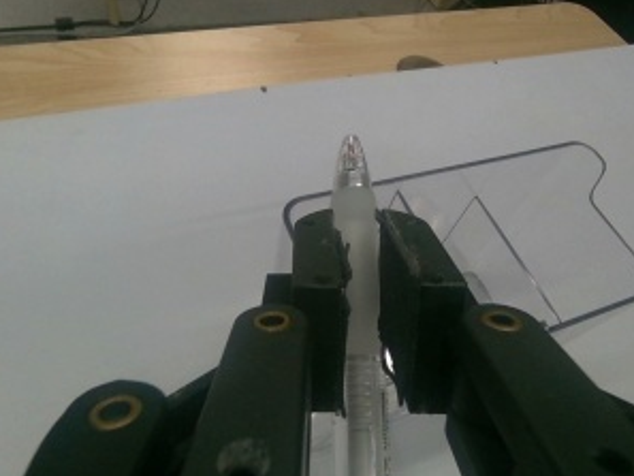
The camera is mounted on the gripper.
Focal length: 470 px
[INFO] the translucent white plastic pen at (355,216) depth estimate: 10.4 cm.
[INFO] pixel (323,323) depth (from camera): 7.9 cm.
[INFO] camera-to-pixel (255,144) distance: 29.3 cm.
[INFO] pixel (489,193) depth from viewpoint: 18.3 cm.
[INFO] camera range to pixel (212,92): 34.4 cm.
[INFO] measured depth of pixel (231,77): 35.6 cm.
[INFO] depth to pixel (620,240): 28.2 cm.
